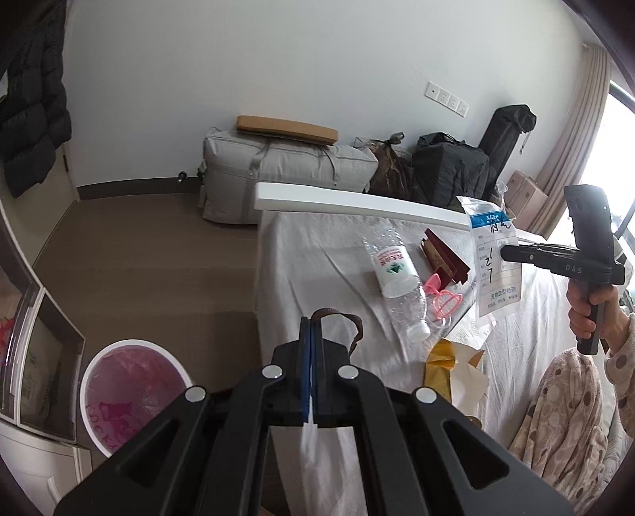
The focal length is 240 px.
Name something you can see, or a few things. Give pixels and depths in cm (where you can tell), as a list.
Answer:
- white bin (131, 393): 39.8 cm
- thin brown strap (357, 326)
- plastic bottle (397, 286): 33.9 cm
- storage bag (286, 175): 84.5 cm
- dark red paper bag (445, 258): 42.3 cm
- bed (318, 238): 43.0 cm

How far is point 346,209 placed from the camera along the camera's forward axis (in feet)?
1.603

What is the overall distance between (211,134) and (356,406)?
3.086 feet

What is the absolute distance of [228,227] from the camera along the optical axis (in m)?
1.044

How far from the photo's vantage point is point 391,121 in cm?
106.2

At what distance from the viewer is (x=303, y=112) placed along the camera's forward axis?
979 millimetres

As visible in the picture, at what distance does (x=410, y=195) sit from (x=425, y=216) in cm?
74.7

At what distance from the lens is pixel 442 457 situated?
0.039 m

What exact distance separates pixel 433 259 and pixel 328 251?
0.222 metres

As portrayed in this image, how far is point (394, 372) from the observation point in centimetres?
29.1

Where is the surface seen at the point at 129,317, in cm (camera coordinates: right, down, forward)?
(-63.2, 17.6, 64.6)

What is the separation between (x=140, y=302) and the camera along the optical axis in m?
0.698

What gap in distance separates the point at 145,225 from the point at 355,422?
120.9 centimetres

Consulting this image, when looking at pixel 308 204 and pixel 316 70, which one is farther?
pixel 316 70

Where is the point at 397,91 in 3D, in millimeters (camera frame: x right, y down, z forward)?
(419, -873, 939)

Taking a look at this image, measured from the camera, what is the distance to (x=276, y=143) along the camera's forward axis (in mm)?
827

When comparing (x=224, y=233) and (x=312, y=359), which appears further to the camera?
(x=224, y=233)
